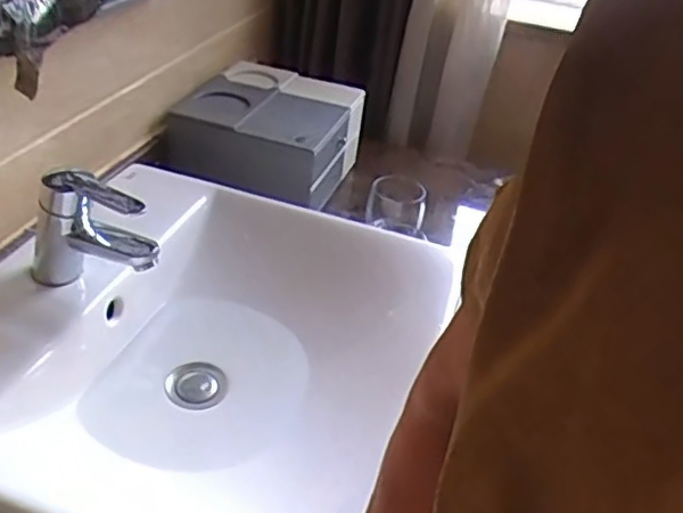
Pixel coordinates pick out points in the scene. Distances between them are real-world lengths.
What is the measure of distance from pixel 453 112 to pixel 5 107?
73.0cm

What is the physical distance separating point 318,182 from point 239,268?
0.225 metres

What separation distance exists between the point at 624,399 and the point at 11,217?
2.102ft

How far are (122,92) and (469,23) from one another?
1.808ft

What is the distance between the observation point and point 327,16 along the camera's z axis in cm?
104.3

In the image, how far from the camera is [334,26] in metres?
1.058

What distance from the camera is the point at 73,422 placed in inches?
22.25

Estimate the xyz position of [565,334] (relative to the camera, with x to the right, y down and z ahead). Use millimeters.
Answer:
(69, 24, 219)

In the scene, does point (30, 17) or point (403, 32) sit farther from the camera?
point (403, 32)

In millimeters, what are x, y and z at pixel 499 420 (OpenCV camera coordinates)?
(53, 55, 236)

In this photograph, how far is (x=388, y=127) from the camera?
1.134 m

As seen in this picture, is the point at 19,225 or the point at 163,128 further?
the point at 163,128

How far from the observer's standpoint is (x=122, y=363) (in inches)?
24.74

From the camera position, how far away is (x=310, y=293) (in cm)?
71.3

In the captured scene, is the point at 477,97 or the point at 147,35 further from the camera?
the point at 477,97

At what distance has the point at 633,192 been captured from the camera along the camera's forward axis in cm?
20.7

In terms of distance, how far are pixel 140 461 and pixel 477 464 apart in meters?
0.402

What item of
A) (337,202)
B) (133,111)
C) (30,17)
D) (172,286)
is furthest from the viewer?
(337,202)

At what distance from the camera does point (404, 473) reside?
38.0cm

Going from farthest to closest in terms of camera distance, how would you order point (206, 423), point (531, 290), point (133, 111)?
point (133, 111) → point (206, 423) → point (531, 290)

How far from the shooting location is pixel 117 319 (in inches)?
25.10

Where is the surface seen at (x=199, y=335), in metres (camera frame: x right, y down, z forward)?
(-0.141, 0.079, 0.676)

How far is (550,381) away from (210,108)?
0.708 metres
